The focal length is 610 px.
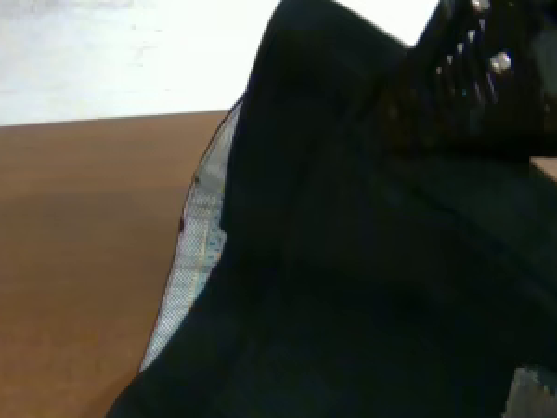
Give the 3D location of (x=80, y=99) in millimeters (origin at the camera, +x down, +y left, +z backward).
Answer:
(-114, 206, -605)

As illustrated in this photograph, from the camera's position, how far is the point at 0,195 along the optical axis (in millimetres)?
491

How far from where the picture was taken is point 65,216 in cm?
46.1

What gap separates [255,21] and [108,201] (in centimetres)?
23.3

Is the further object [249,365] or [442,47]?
[249,365]

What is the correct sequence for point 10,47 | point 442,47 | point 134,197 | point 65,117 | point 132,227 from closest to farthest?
1. point 442,47
2. point 132,227
3. point 134,197
4. point 10,47
5. point 65,117

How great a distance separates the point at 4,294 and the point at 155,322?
109 millimetres

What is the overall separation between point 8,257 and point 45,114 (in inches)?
9.49

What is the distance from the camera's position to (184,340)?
1.093 feet

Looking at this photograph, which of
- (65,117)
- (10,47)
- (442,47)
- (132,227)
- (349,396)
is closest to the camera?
(442,47)

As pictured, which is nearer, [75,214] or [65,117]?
[75,214]

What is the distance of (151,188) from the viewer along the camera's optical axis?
1.623ft

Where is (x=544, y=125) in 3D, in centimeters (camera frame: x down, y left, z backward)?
(-2.2, -7.0, -16.6)

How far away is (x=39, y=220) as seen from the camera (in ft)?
1.498

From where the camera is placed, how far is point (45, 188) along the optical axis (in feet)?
1.637

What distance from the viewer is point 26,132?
0.595 meters

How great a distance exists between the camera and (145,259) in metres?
0.413

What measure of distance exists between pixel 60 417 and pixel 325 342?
0.142 meters

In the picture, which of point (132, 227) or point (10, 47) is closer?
point (132, 227)

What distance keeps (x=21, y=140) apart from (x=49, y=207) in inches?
5.71

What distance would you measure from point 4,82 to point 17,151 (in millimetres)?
84

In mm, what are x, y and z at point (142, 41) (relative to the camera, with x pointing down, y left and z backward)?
(-165, 135, -580)

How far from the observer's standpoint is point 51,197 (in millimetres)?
487
